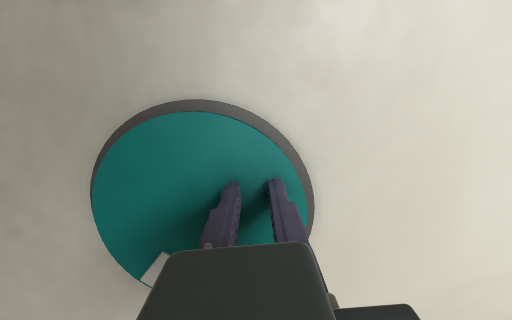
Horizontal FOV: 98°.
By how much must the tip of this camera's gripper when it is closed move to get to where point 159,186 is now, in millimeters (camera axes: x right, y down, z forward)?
(-72, -3, 2)

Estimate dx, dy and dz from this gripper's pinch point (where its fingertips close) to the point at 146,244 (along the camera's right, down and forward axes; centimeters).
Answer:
(-9.0, 4.7, 1.7)

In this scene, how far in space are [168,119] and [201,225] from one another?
0.086 metres

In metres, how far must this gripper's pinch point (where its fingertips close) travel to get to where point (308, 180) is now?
0.044

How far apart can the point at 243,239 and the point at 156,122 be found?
11.2cm

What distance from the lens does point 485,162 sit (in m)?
0.176

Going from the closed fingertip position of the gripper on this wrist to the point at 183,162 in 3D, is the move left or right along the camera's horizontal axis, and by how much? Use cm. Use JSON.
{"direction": "left", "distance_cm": 5.2}

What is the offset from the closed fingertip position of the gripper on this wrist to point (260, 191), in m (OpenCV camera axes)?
(0.005, 0.001, 0.003)

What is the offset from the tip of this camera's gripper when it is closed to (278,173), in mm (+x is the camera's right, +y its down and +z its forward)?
(18, -13, -2)

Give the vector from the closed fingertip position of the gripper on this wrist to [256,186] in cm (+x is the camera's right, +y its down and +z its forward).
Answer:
(0.2, -0.3, 0.1)

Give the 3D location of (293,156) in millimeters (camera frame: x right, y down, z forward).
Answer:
(29, -3, 170)

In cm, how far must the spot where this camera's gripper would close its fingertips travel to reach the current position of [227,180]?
2.2

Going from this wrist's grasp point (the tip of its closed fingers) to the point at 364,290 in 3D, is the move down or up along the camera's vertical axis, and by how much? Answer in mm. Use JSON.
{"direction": "down", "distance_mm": 102}

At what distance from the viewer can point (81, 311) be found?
0.223 metres

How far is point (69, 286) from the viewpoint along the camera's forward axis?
21.4cm

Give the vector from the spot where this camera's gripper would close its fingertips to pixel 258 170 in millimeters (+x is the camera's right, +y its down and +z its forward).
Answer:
(3, -15, -2)

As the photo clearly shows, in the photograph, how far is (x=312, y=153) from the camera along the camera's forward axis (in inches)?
6.85

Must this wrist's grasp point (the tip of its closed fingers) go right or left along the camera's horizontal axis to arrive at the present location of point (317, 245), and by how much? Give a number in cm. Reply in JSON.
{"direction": "right", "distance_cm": 5.6}

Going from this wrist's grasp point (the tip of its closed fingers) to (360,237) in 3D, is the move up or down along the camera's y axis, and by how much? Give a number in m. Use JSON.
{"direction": "down", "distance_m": 0.045}

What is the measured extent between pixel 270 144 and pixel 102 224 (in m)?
0.150
